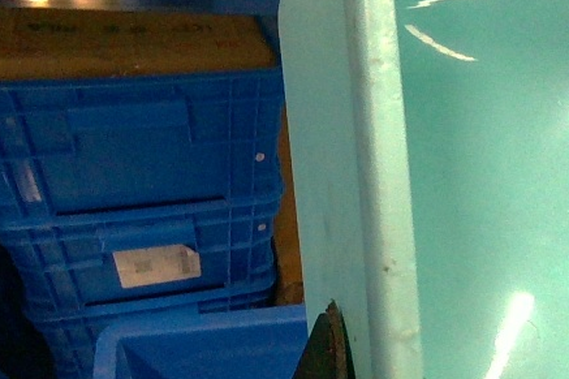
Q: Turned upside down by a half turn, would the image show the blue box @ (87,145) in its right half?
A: Yes
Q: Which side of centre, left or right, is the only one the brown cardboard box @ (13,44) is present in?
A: Left
